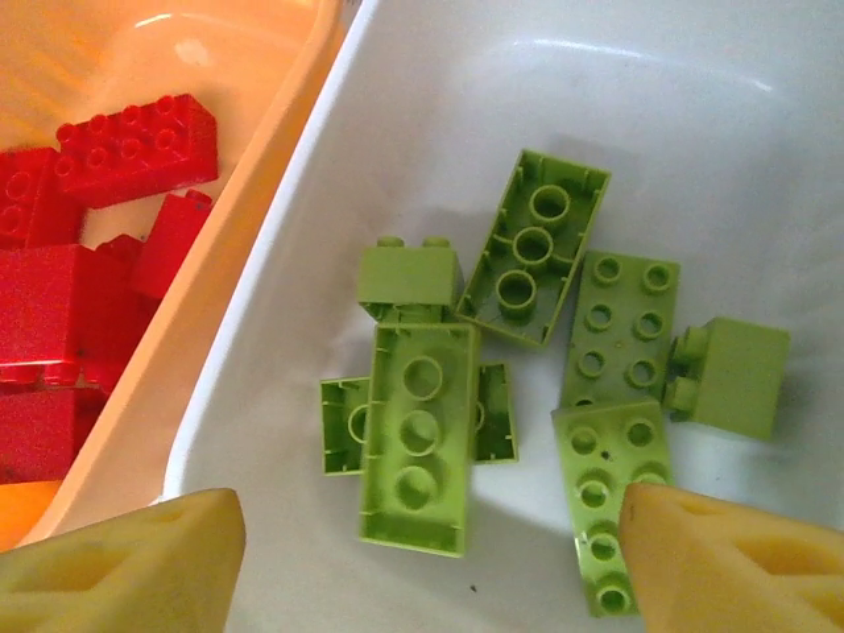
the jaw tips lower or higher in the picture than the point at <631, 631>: Higher.
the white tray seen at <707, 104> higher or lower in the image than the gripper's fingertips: Higher.
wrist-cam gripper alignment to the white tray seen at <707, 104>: Right: 10 cm; up: 6 cm.
